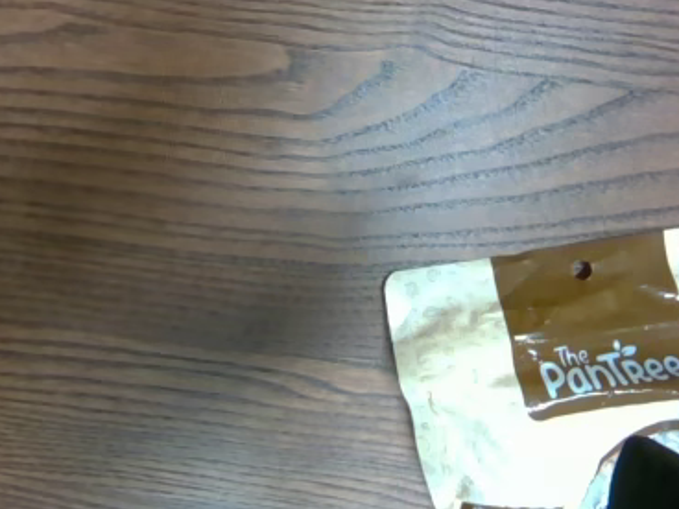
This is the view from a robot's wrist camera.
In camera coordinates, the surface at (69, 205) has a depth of 231 millimetres.
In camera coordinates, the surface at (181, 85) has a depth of 227 millimetres.
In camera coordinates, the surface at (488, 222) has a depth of 247 millimetres.
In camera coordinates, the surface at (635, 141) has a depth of 247 millimetres.
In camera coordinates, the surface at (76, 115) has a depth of 225 millimetres.
